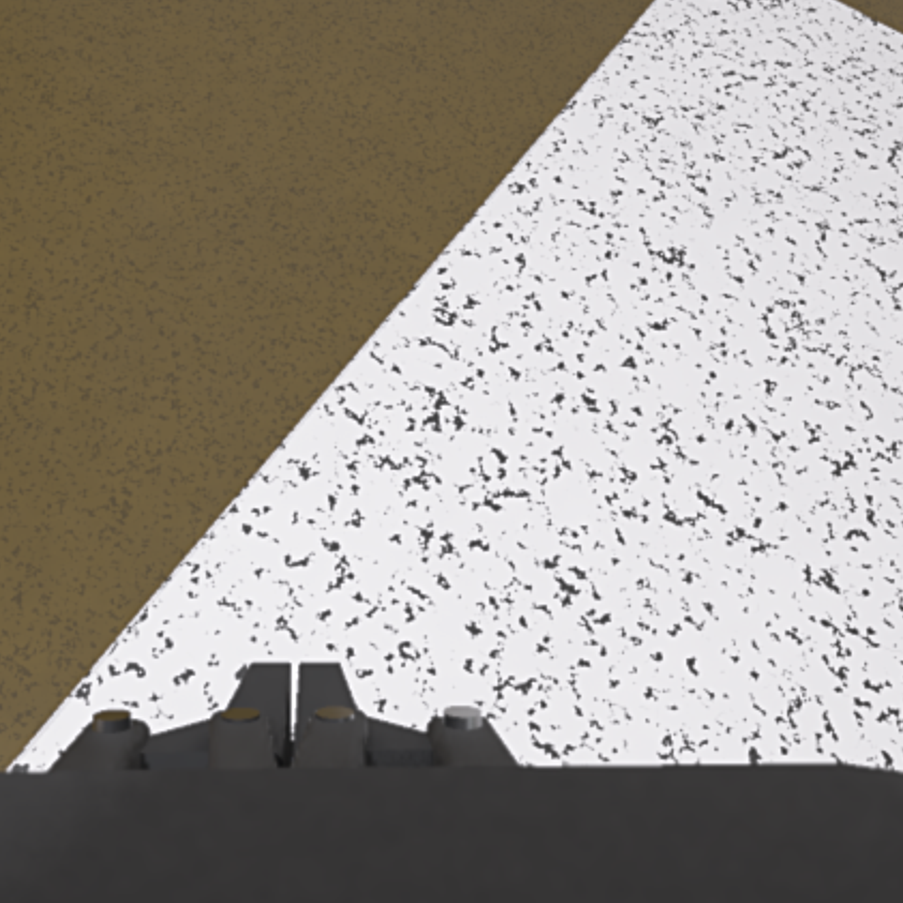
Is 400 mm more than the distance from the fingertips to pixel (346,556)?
yep
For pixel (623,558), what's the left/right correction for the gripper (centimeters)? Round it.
right by 11
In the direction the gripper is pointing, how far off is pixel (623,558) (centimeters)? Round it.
19
